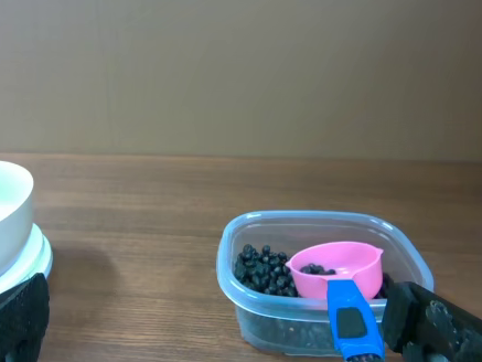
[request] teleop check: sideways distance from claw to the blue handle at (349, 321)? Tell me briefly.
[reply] Should be 7.1 cm to the right.
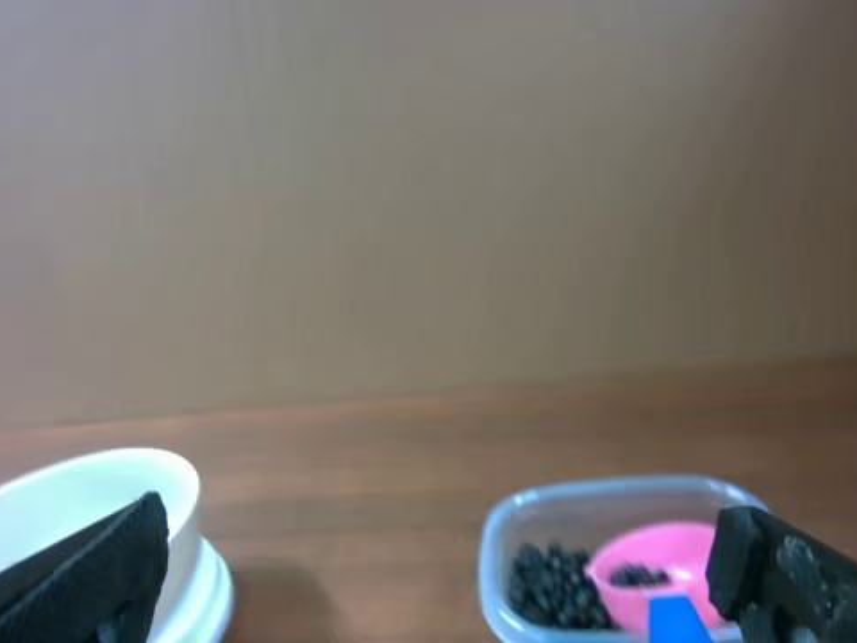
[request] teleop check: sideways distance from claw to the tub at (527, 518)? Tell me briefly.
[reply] Should be 4.7 cm to the right.
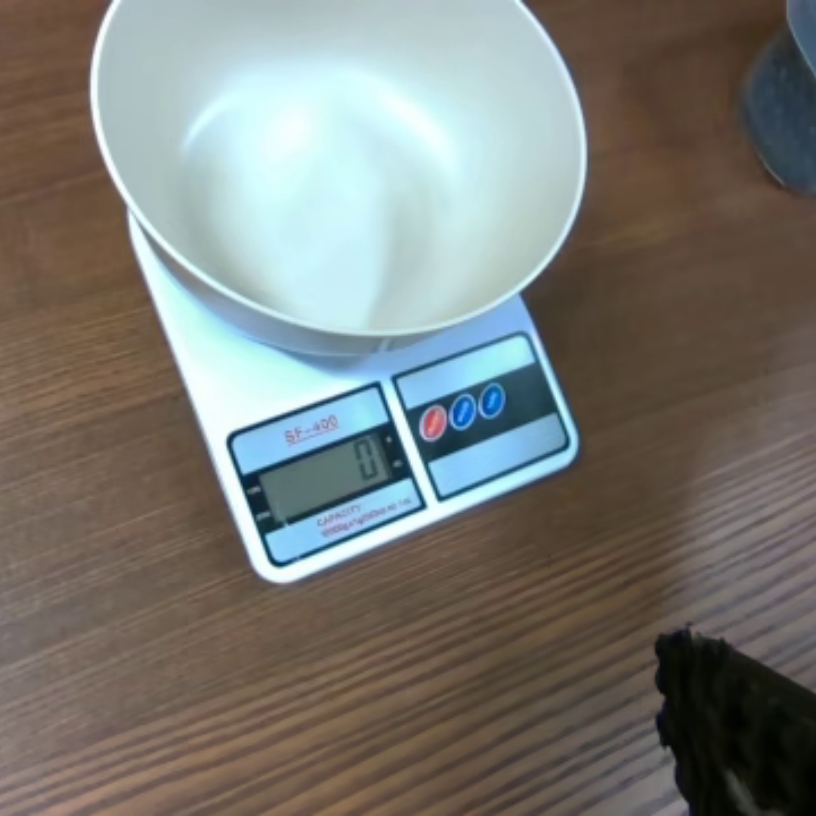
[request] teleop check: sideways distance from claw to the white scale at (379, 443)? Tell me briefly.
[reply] Should be 1.8 cm to the right.
